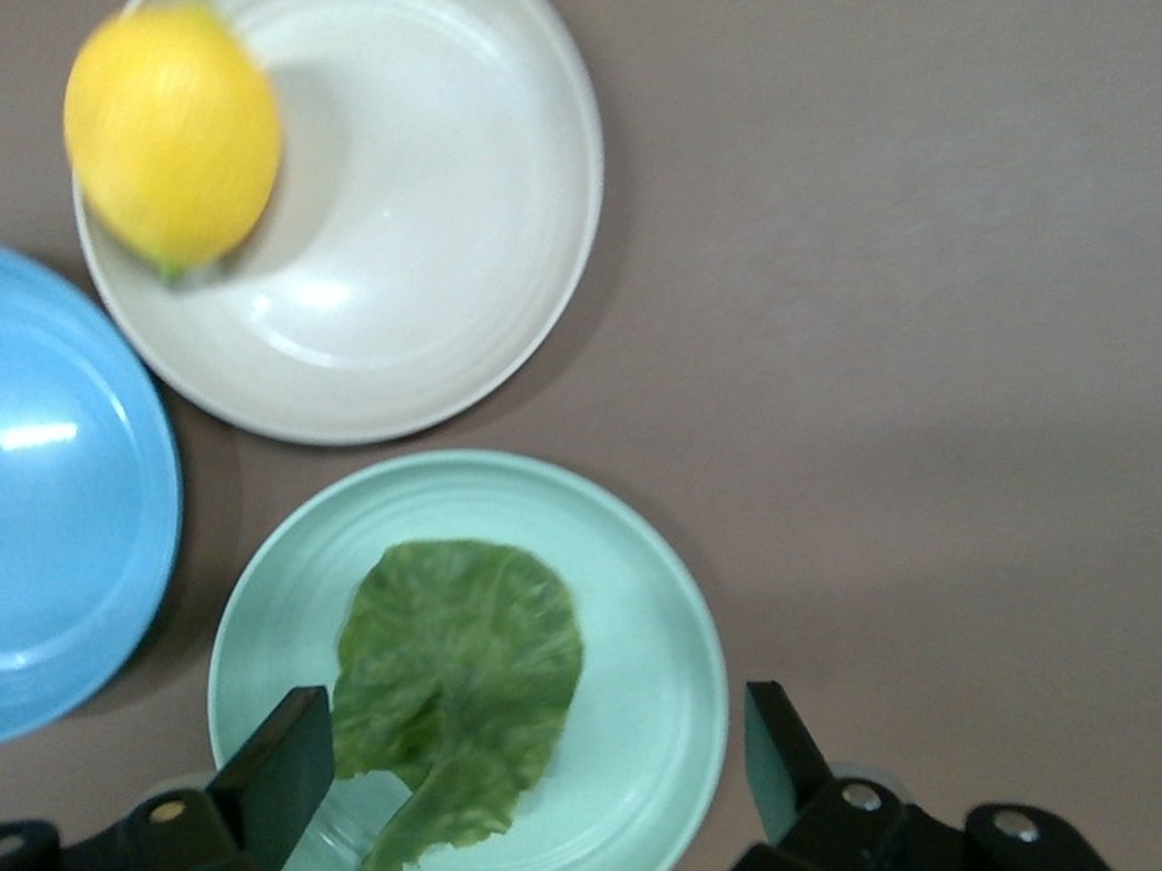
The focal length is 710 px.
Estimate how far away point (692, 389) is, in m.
0.285
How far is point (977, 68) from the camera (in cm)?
27.8
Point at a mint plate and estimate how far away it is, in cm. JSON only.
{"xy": [663, 616], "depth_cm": 27.0}
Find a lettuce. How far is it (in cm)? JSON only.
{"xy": [463, 670], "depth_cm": 26.8}
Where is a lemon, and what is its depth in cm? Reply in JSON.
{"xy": [173, 135], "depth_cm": 22.5}
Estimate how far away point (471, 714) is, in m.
0.266
